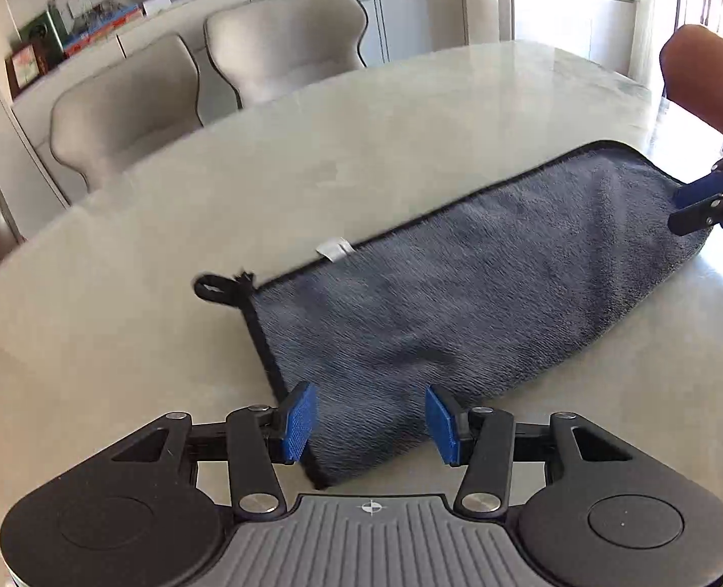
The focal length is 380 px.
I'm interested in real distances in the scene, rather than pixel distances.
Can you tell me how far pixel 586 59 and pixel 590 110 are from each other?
0.255 m

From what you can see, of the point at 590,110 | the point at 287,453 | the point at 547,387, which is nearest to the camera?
the point at 287,453

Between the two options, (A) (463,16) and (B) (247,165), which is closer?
(B) (247,165)

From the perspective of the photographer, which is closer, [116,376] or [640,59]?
[116,376]

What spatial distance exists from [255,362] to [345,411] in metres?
0.070

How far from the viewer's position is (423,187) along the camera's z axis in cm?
29.3

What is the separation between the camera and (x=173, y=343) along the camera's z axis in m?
0.236

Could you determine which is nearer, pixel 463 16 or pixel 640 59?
pixel 463 16

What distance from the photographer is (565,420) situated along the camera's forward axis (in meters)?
0.085

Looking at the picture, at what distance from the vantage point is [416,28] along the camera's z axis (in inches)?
44.46

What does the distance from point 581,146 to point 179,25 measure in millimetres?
1120

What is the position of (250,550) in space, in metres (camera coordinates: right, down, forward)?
(-0.018, 0.041, 0.048)

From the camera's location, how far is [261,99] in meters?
0.929

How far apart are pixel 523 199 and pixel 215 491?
0.272m

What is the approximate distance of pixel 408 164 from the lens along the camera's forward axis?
1.040ft

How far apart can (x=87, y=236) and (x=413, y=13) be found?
1.291m

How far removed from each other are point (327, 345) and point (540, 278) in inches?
5.14

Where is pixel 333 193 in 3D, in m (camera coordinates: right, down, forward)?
(-0.023, -0.083, 0.307)

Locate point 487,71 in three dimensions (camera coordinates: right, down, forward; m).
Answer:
(0.177, -0.317, 0.449)

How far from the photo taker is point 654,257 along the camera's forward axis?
0.205 metres

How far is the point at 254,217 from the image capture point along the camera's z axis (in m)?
0.306

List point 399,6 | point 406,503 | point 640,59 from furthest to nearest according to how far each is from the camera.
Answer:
1. point 640,59
2. point 399,6
3. point 406,503

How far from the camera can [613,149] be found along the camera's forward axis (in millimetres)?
287
